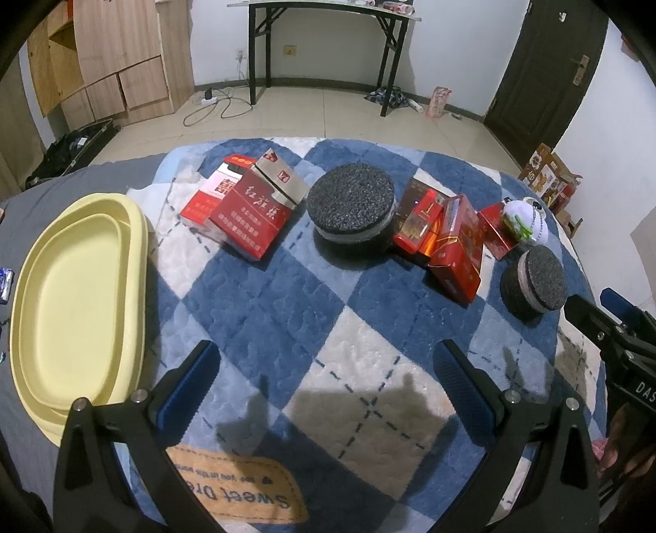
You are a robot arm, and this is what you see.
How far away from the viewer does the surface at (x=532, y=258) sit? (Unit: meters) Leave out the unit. 0.179
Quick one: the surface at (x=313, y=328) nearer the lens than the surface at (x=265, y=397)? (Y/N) N
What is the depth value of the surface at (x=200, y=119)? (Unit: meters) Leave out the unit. 1.175
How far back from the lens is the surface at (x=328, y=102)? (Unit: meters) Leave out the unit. 1.392
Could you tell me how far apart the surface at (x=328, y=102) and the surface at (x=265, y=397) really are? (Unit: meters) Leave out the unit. 1.736
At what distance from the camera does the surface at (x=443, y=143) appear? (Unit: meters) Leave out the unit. 1.321
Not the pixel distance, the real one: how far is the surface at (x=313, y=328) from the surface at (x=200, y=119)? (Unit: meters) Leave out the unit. 1.561
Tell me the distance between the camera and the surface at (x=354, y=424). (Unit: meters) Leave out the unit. 0.165
